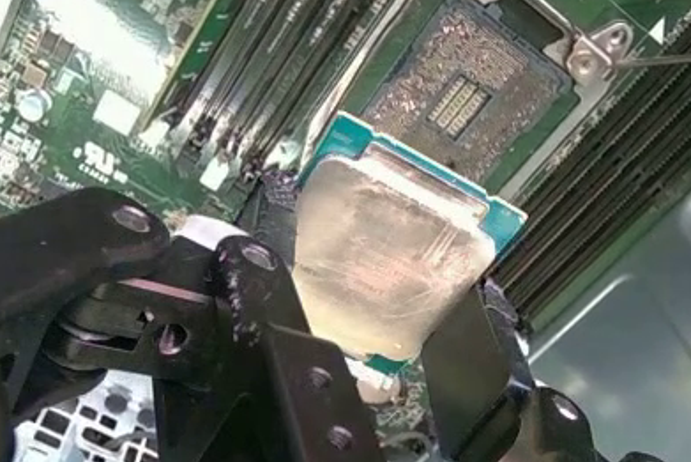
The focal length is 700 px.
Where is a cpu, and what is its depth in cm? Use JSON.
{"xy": [387, 257], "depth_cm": 14.6}
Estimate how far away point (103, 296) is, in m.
0.098
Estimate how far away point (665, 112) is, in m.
0.237
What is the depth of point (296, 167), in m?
0.250
